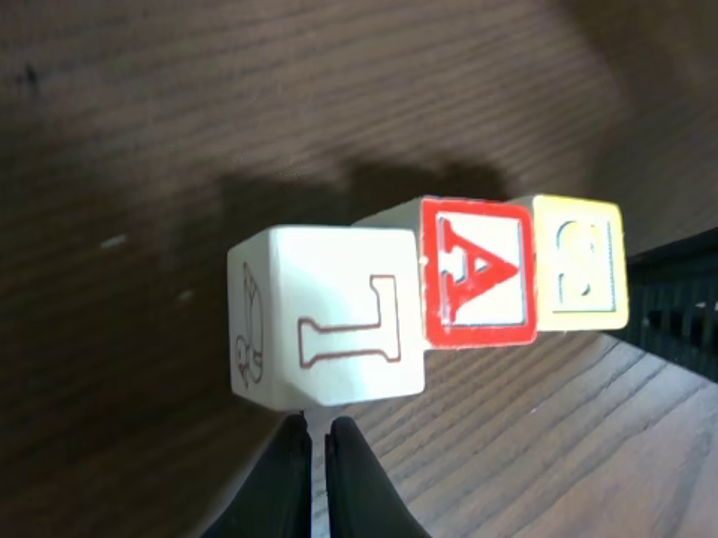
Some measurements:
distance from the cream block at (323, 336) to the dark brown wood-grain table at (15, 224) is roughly 6.3 cm
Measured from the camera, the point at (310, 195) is 11.8 cm away.
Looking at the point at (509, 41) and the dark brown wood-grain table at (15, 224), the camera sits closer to the dark brown wood-grain table at (15, 224).
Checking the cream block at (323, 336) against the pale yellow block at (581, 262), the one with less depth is the cream block.
